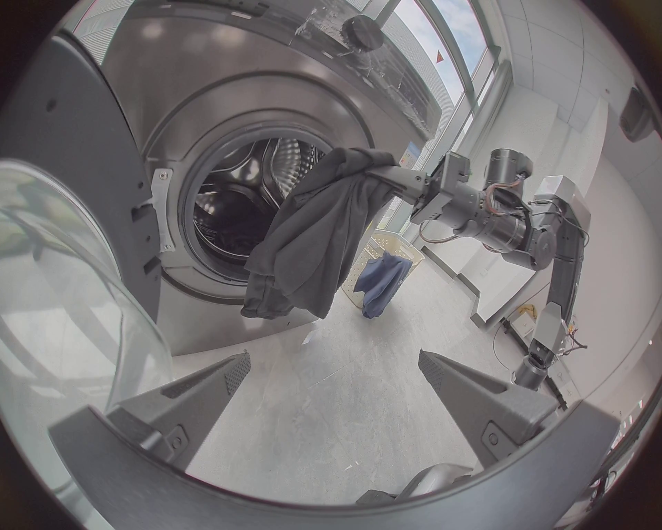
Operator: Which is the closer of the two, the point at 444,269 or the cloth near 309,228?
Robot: The cloth near 309,228.
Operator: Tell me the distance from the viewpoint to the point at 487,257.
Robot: 1856 mm.
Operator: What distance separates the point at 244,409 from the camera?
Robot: 344 mm.
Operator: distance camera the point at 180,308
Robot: 294 mm.
